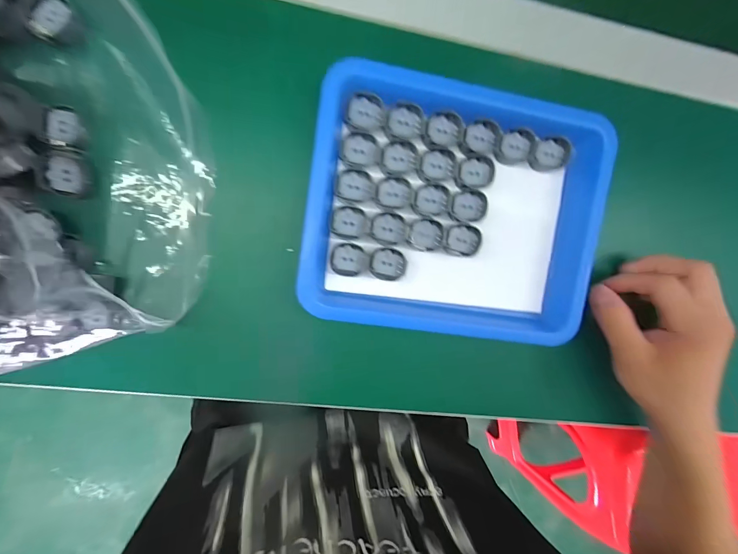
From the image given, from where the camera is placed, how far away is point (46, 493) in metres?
0.977

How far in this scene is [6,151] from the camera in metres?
0.198

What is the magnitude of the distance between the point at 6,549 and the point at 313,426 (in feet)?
4.520

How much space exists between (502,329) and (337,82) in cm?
21.6

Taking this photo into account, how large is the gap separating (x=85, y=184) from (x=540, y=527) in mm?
1396

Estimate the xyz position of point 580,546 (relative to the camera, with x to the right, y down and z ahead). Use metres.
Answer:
(0.608, 0.774, 0.930)

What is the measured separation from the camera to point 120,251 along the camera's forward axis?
231mm

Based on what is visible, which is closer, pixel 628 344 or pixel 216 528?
pixel 216 528

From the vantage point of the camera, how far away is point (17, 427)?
3.017 ft

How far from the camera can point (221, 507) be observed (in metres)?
0.210

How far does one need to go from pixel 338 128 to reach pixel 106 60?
15.7cm

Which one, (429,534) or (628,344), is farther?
(628,344)

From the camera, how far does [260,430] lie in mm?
264

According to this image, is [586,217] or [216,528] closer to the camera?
[216,528]

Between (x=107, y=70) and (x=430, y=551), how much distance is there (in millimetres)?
378

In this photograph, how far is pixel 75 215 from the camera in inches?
8.76

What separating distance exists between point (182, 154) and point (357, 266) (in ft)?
0.480

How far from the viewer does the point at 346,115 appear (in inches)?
8.97

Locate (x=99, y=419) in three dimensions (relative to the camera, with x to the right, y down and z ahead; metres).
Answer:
(-0.823, 0.435, 0.989)

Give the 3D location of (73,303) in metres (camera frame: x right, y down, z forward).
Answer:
(-0.198, 0.018, 0.218)

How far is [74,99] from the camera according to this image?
0.212 meters
